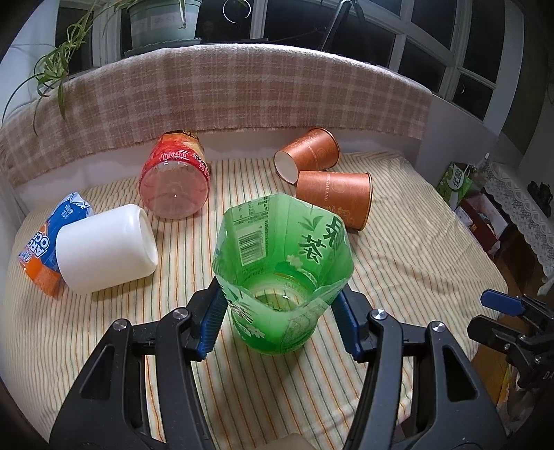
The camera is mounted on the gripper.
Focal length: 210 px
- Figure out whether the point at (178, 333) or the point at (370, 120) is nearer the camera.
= point at (178, 333)
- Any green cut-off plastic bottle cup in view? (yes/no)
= yes
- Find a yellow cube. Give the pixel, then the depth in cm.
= no yellow cube visible
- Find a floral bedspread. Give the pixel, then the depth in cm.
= not in this picture
